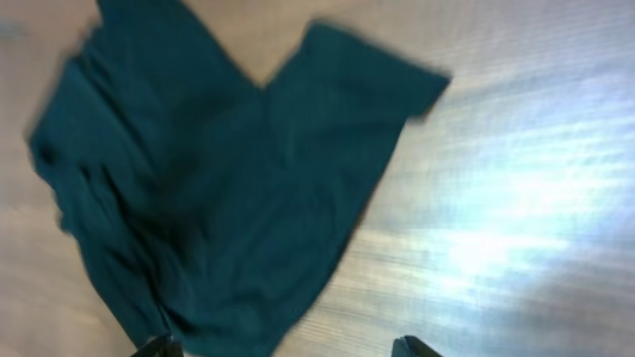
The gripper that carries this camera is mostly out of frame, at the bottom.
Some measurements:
(1) Is the dark cloth located at (210,172) to the gripper's left or to its right?
1) left 2) right
Solution: 1) left
(2) Tool tip moves 23 inches along its heading. Still short of the dark cloth located at (210,172) afterwards?
1) No 2) Yes
Solution: 1) No
